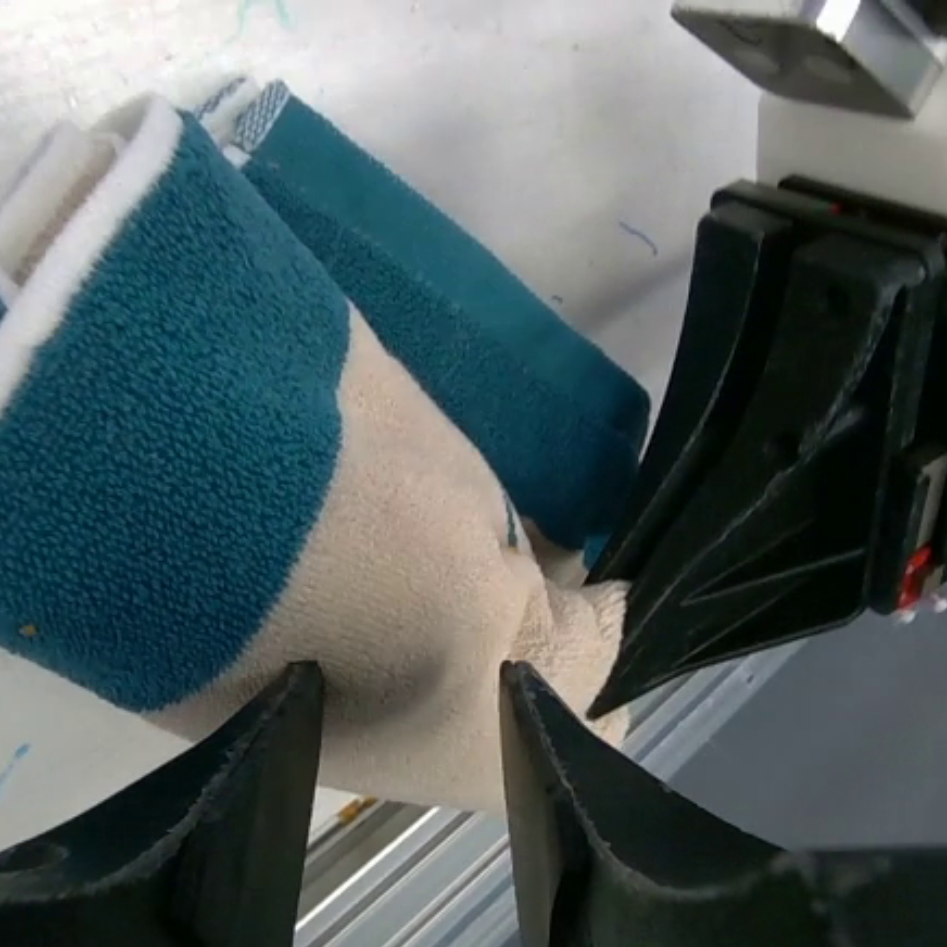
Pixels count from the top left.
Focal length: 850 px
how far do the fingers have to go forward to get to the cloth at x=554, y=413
0.114 meters
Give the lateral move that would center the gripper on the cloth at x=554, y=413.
0.038 meters to the right
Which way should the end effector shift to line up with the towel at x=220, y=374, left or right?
left
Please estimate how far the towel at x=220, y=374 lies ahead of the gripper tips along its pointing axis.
0.020 meters
